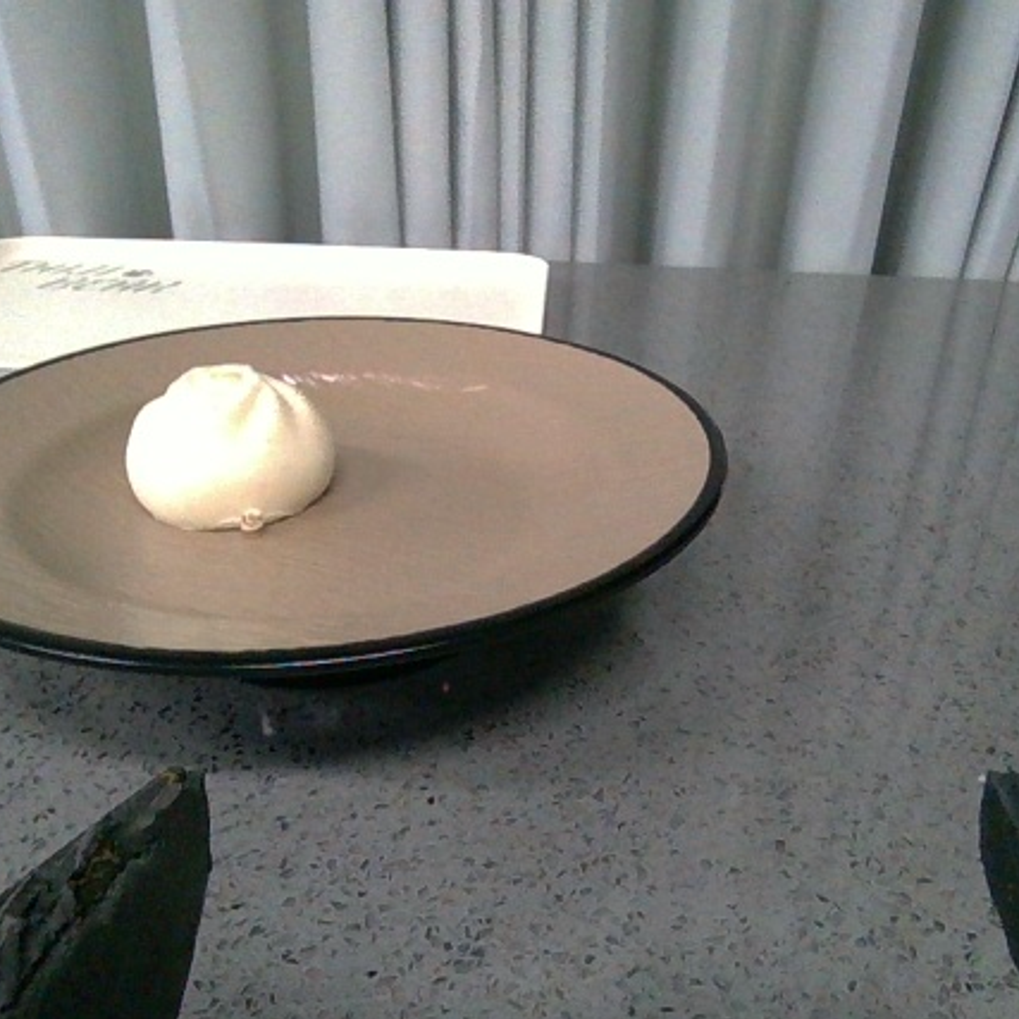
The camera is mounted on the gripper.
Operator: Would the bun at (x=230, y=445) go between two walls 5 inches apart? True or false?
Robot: true
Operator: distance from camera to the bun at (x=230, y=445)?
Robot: The camera is 24.8 centimetres from the bun at (x=230, y=445).
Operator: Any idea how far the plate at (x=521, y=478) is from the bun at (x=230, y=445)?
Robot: About 8.9 centimetres, straight-line.
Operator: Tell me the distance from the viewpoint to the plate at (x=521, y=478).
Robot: Estimated at 29.2 centimetres.
